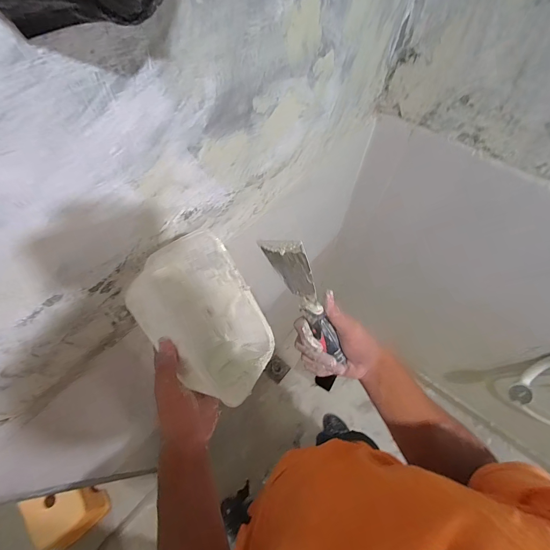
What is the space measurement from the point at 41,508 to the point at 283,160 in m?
1.422

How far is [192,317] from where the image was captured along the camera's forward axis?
394mm

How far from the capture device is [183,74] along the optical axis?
29.2 cm

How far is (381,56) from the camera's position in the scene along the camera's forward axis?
597 mm

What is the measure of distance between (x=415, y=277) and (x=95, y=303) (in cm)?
104.0

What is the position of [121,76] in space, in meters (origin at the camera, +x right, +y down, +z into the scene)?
(-0.126, -0.163, 0.252)

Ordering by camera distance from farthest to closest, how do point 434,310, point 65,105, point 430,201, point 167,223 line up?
1. point 434,310
2. point 430,201
3. point 167,223
4. point 65,105

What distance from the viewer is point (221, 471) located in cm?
126.2

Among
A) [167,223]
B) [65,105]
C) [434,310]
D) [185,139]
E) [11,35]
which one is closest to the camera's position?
[11,35]

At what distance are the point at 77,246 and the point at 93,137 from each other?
0.363 ft

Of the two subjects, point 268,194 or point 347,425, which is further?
point 347,425

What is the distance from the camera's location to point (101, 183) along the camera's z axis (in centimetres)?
29.4

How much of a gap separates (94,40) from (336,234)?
95.0 centimetres

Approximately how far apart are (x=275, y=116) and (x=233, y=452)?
1323 millimetres

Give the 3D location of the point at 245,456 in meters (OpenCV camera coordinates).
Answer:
(-0.128, 0.783, 1.323)

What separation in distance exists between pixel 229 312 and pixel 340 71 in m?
0.435

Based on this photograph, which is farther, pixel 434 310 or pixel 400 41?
pixel 434 310

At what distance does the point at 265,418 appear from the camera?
1392mm

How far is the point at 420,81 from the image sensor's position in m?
0.638

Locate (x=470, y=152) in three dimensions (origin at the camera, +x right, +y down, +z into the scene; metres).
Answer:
(0.429, -0.268, 0.673)

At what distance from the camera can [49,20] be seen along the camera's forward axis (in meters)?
0.185

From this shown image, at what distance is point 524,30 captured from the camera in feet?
1.633

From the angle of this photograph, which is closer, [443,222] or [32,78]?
[32,78]
